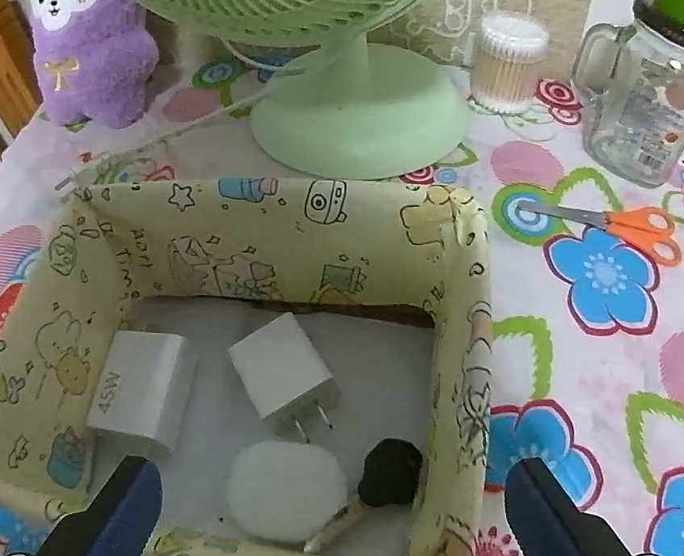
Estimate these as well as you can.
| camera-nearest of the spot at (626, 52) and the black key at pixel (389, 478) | the black key at pixel (389, 478) |
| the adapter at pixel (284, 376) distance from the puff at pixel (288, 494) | 2.1 inches |
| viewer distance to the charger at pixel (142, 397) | 8.8 inches |
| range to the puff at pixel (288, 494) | 7.9 inches |
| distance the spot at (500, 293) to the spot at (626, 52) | 7.7 inches |
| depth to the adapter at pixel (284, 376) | 8.9 inches |
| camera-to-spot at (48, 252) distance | 7.9 inches |
